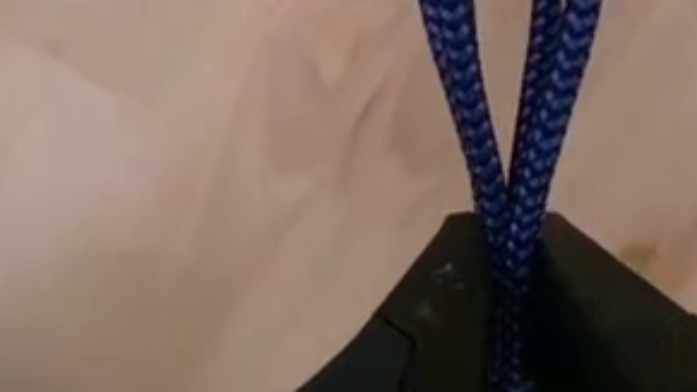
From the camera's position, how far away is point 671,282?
0.710 feet

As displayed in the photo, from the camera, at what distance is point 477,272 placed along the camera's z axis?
8.3 centimetres

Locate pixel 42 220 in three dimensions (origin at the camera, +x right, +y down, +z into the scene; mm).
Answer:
(-83, 6, 224)

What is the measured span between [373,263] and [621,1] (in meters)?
0.097

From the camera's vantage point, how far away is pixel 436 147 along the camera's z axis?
209mm

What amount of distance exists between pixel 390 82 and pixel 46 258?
0.108 metres

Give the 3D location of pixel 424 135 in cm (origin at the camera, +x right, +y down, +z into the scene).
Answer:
(2.1, -1.6, 20.8)

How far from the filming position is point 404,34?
0.199 meters

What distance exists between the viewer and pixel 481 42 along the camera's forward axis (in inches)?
7.81

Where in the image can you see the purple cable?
(513, 13)

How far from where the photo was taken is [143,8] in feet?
0.663

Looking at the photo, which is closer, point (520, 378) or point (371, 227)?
point (520, 378)

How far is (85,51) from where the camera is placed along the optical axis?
20.7 cm

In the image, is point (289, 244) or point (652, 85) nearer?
point (652, 85)

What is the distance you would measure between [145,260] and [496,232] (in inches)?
5.89

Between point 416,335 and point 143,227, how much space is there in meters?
0.165

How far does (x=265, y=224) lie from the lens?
0.721 ft

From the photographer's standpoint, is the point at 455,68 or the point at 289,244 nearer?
the point at 455,68
